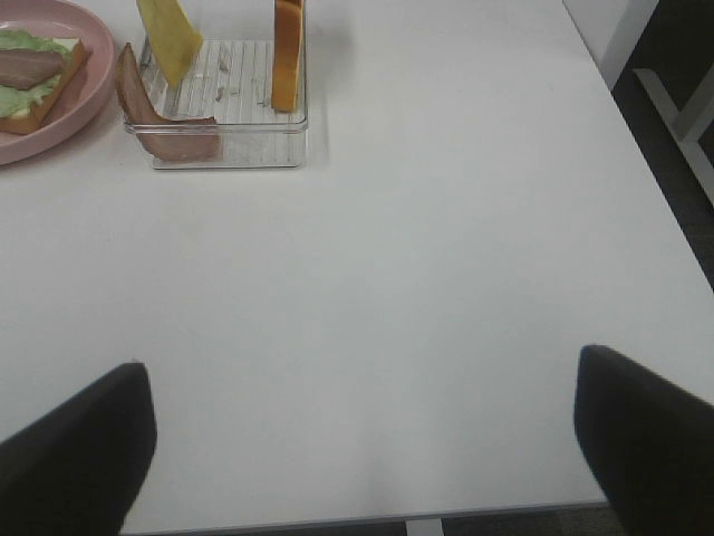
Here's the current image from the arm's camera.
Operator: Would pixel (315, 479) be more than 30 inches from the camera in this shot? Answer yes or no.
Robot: No
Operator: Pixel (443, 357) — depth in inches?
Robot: Approximately 14.2 inches
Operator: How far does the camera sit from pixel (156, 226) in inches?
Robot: Approximately 16.2 inches
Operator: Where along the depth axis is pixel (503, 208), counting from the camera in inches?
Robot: Approximately 17.2 inches
